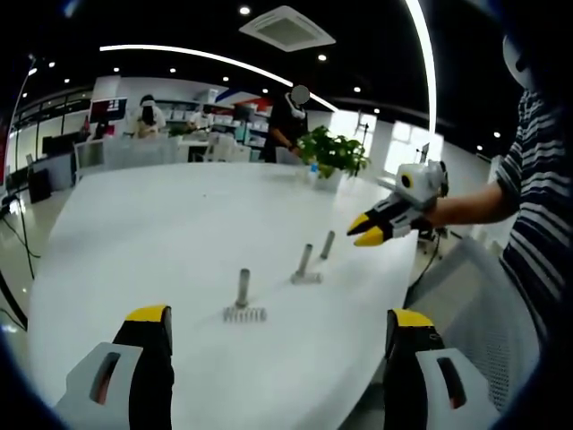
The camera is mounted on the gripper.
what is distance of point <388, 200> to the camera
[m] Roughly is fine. Approximately 0.32 meters.
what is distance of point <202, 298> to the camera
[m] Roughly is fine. Approximately 0.22 meters.
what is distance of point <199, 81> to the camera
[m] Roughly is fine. Approximately 3.61 meters.
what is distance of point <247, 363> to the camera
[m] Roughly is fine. Approximately 0.15 meters.
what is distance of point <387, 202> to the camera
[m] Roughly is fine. Approximately 0.31 meters.
